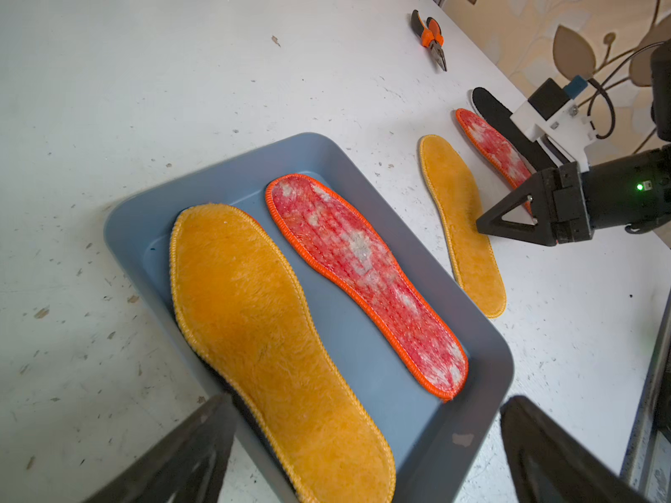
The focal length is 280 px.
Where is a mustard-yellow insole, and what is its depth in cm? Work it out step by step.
Location: (448, 175)
Edge pixels: (436, 136), (492, 317)
Span in the image = sqrt((492 - 436)**2 + (317 - 136)**2) = 189 px
Actual span ~ 23.6 cm
Depth = focal length * actual span / span in the image = 280 * 23.6 / 189 = 35.0 cm
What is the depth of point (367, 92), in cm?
38.6
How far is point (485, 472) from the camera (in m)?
0.22
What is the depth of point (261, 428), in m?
0.17
